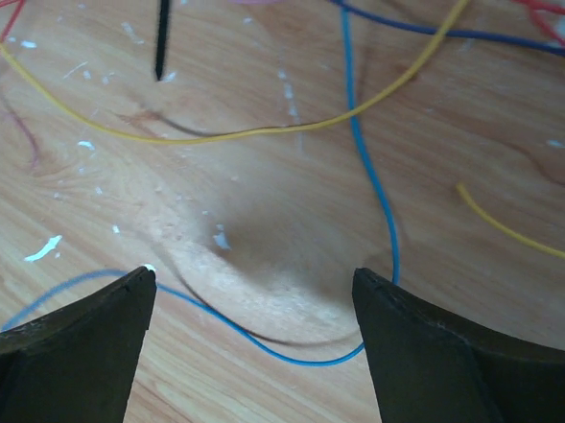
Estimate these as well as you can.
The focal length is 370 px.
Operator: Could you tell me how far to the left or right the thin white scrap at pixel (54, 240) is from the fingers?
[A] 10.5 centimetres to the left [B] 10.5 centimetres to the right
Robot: A
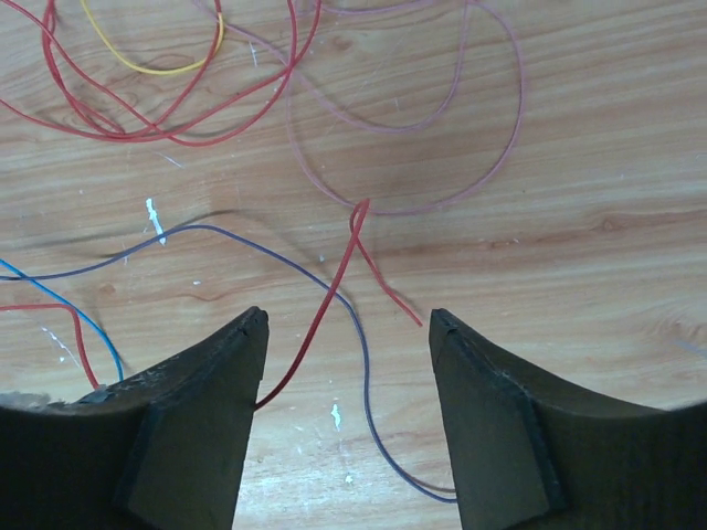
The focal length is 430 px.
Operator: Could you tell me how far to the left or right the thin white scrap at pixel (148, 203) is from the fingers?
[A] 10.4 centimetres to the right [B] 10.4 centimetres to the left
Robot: B
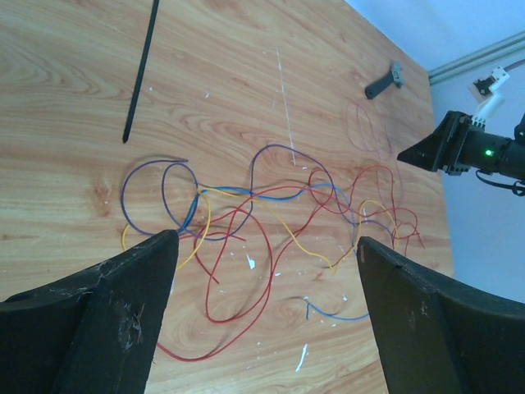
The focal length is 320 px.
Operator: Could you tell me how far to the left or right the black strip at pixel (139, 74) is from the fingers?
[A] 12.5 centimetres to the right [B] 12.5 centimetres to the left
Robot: B
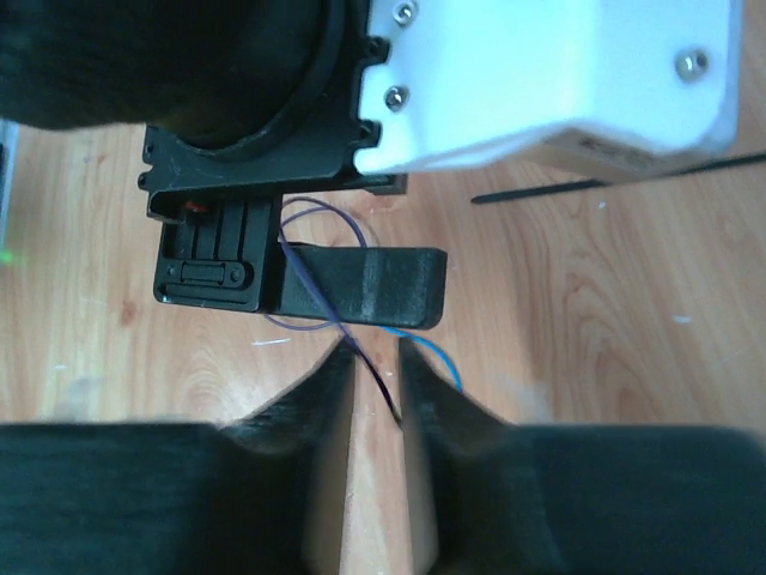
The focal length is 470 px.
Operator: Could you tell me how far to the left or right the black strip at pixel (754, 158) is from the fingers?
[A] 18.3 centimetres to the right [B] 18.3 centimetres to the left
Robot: A
